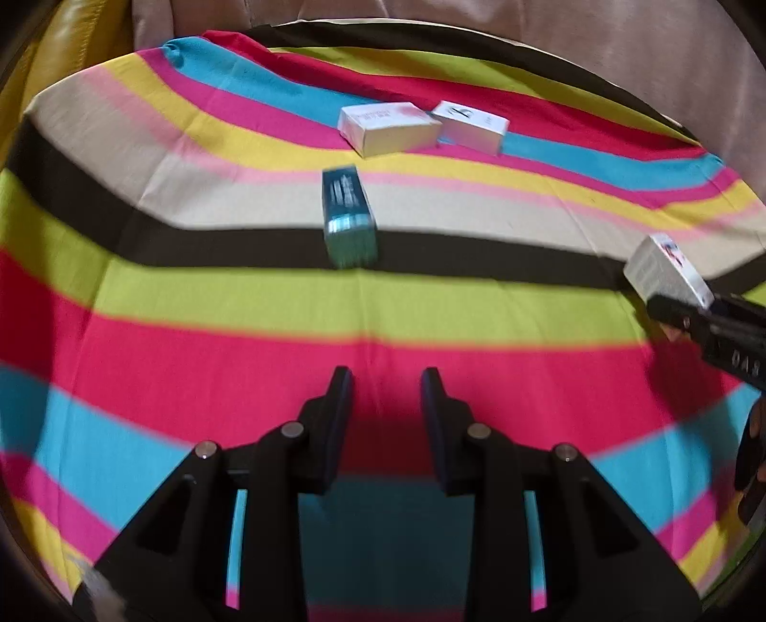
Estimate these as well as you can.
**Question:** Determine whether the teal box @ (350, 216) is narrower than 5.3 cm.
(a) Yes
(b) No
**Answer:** (a) Yes

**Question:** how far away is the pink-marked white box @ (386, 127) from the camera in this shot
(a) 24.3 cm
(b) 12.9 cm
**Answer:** (a) 24.3 cm

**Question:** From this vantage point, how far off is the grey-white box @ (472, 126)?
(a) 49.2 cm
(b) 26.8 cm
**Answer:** (b) 26.8 cm

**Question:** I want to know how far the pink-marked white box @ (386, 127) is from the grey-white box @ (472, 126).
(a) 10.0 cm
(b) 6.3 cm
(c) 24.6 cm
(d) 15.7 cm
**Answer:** (a) 10.0 cm

